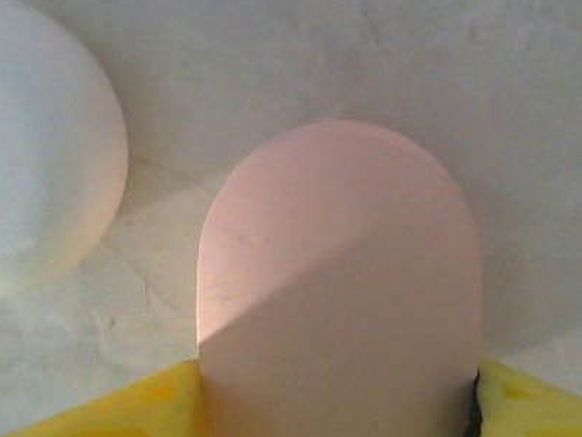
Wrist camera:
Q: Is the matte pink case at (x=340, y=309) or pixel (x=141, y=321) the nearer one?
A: the matte pink case at (x=340, y=309)
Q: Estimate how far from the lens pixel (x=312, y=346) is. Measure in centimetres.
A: approximately 8.3 centimeters
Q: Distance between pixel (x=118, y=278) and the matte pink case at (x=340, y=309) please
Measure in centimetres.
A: approximately 4.9 centimeters
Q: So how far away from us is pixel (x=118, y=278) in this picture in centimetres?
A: approximately 11.1 centimeters
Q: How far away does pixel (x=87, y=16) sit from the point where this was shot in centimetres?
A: approximately 9.8 centimeters
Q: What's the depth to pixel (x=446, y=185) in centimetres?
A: approximately 8.0 centimeters
